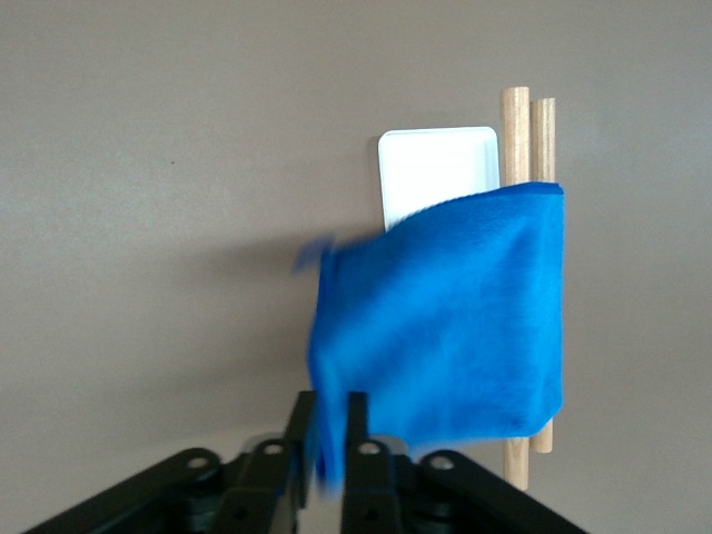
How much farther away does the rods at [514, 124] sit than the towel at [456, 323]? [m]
0.060m.

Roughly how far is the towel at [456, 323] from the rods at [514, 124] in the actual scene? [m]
0.126m.

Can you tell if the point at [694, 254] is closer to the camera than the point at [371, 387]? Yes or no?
No.

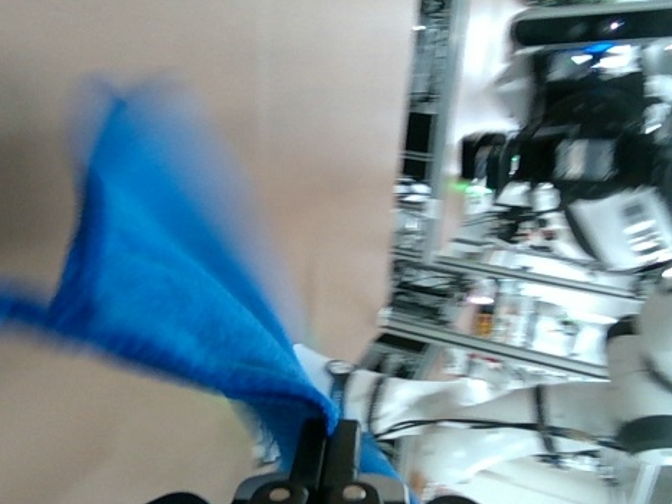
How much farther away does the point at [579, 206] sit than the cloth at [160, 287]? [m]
0.196m.

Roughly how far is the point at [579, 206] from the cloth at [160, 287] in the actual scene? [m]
0.307m.

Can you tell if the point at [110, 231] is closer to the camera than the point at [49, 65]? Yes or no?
Yes.

